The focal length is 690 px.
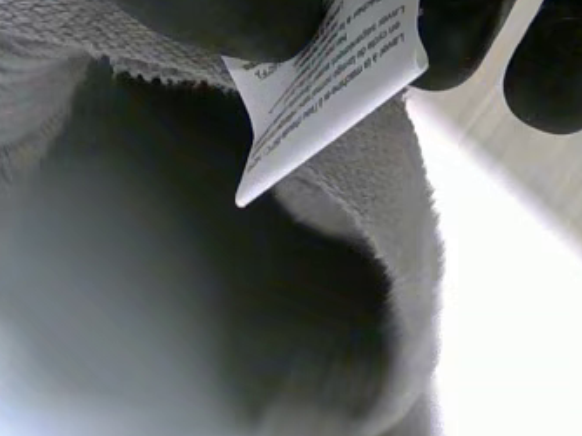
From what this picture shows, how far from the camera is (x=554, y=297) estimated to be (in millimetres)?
512

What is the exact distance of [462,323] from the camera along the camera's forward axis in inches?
16.77

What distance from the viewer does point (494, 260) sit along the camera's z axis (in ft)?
1.68

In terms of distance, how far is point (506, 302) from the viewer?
0.47 metres

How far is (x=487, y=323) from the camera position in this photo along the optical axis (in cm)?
43.9

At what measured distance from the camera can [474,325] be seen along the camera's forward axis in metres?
0.43

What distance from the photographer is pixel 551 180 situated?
2.065 feet

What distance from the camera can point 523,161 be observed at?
0.65m
